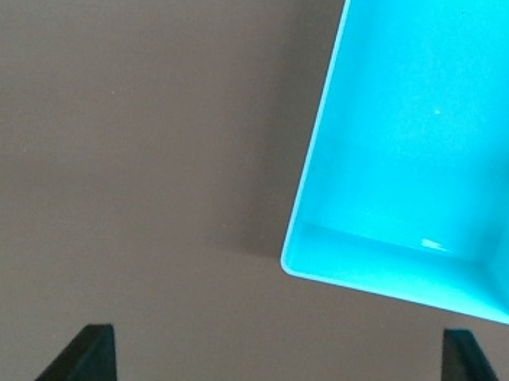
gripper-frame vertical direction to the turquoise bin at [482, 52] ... Up
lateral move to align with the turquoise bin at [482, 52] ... Right 0.175 m
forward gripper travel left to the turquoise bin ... 0.402 m
